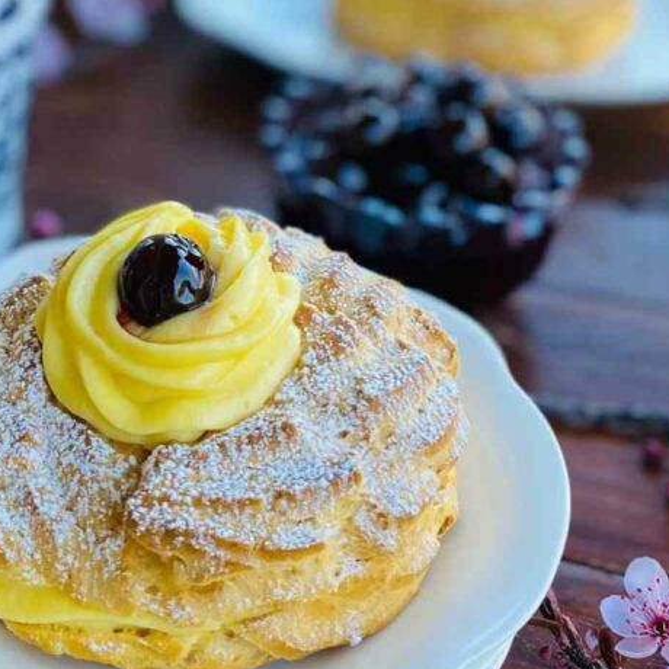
Q: i need the depth for the zeppola pastry at pixel <191, 447>
(A) 18 cm
(B) 34 cm
A: (B) 34 cm
Q: i need the depth for the dark bowl of cherries at pixel <426, 173>
(A) 45 cm
(B) 28 cm
A: (A) 45 cm
Q: i need the depth for the yellow pastry cream swirl at pixel <176, 348>
(A) 10 cm
(B) 34 cm
(C) 18 cm
A: (B) 34 cm
